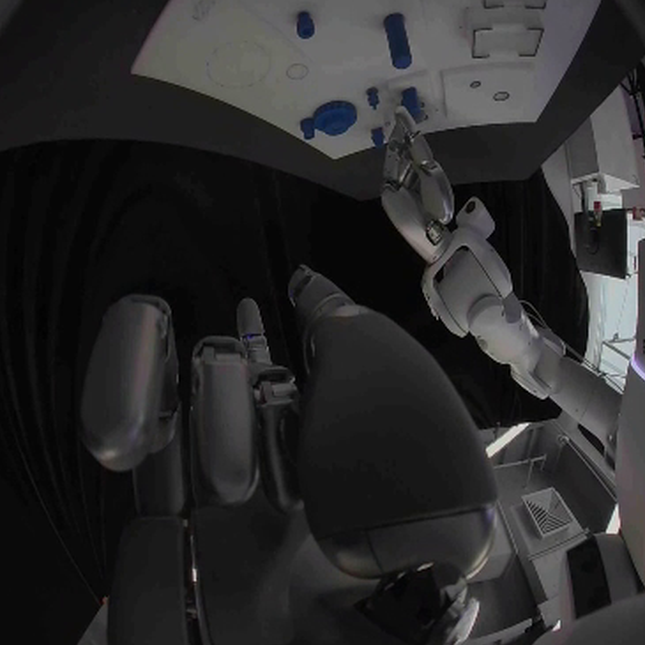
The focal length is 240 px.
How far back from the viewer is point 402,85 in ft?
0.731

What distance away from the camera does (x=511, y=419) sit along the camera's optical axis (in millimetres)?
1149

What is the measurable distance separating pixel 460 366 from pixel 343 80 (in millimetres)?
1161

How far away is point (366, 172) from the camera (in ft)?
1.848

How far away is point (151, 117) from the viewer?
19.6 centimetres

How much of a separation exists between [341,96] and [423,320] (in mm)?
928

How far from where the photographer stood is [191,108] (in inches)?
8.44

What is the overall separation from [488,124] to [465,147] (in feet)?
0.365

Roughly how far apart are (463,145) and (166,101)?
0.514 meters

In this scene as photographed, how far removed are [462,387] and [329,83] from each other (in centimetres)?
125.1

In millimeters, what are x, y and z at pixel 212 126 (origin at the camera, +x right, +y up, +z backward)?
(-146, 218, -263)

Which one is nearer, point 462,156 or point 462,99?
point 462,99

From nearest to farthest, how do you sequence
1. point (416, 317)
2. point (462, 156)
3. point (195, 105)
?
point (195, 105)
point (462, 156)
point (416, 317)

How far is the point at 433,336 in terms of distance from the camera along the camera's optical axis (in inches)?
41.42

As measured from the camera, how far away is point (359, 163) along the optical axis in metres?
0.502

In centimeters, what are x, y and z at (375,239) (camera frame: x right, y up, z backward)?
(22.7, 28.5, -98.0)

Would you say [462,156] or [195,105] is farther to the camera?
[462,156]

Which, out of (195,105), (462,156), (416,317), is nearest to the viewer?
(195,105)

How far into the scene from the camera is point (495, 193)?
1004mm

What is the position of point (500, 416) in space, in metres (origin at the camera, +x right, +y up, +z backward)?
(1.078, -0.433, -1.149)

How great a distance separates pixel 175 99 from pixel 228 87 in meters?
0.062

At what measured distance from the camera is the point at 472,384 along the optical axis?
3.615ft
